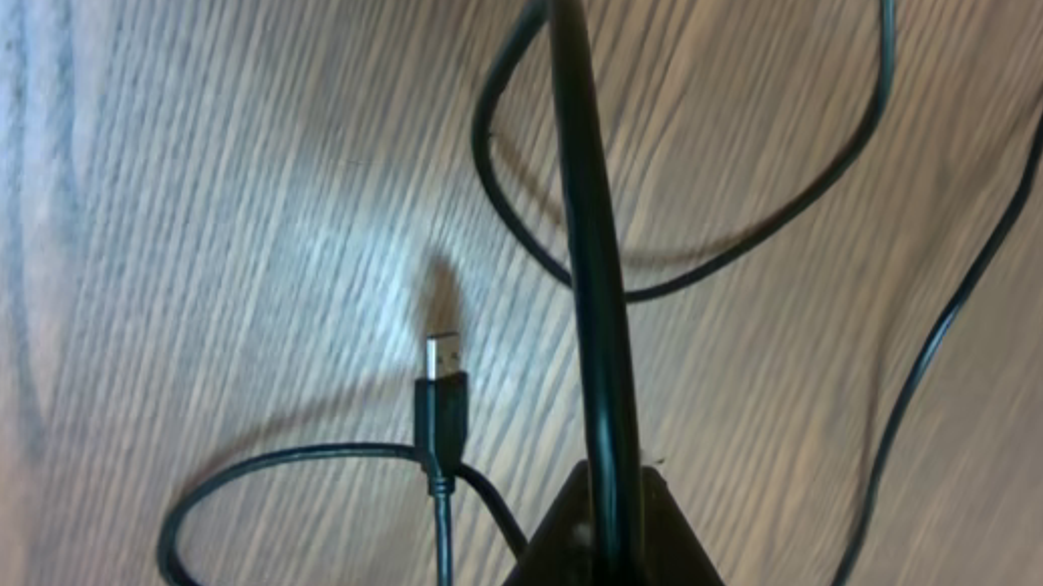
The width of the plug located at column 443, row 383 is 1.8 cm.
